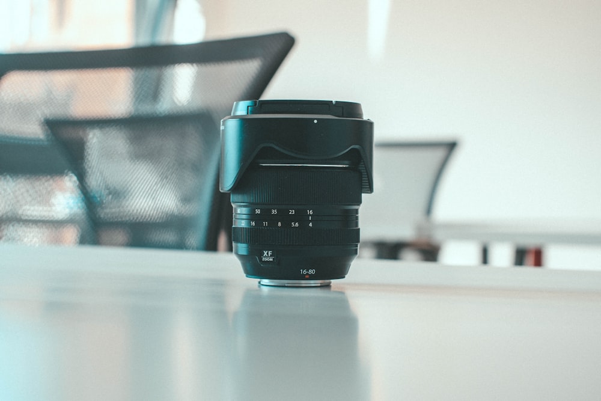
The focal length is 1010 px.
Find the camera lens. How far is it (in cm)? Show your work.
Position in the image: (296, 187)
Opposite edges: (294, 284), (296, 100)
Size in the image = sqrt((296 - 294)^2 + (284 - 100)^2) = 184 px
Real size: about 11.1 cm
Distance from the camera = focal length * real size / size in the image = 1010 * 11.1 / 184 = 60.9 cm
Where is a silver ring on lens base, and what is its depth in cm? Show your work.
Position in the image: (294, 283)
Opposite edges: (259, 282), (331, 283)
Size in the image = sqrt((331 - 259)^2 + (283 - 282)^2) = 72 px
Real size: about 4.4 cm
Distance from the camera = focal length * real size / size in the image = 1010 * 4.4 / 72 = 61.7 cm
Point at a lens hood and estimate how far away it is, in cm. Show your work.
Position in the image: (294, 136)
Opposite edges: (221, 138), (372, 133)
Size in the image = sqrt((372 - 221)^2 + (138 - 133)^2) = 151 px
Real size: about 9.0 cm
Distance from the camera = focal length * real size / size in the image = 1010 * 9.0 / 151 = 60.2 cm
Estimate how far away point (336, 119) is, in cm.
59.2
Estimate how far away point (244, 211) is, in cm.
61.9
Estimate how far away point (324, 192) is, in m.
0.610
